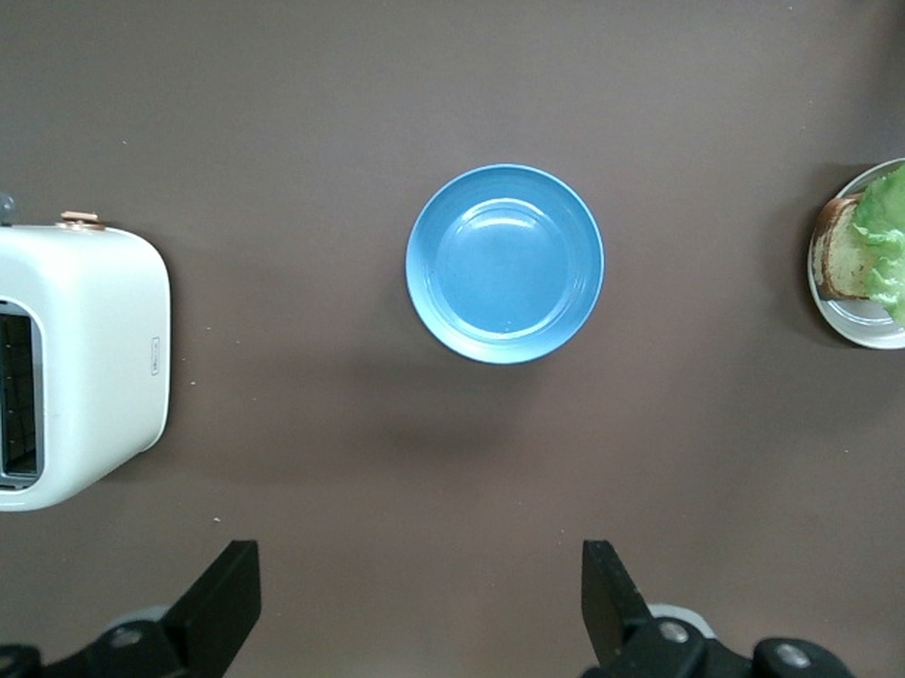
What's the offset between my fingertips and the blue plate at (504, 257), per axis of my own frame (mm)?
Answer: right by 58 millimeters, up by 116 millimeters and forward by 413 millimeters
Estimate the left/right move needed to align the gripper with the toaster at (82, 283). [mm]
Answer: left by 280 millimeters
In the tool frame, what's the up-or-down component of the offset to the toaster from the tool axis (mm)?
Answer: up by 87 millimeters
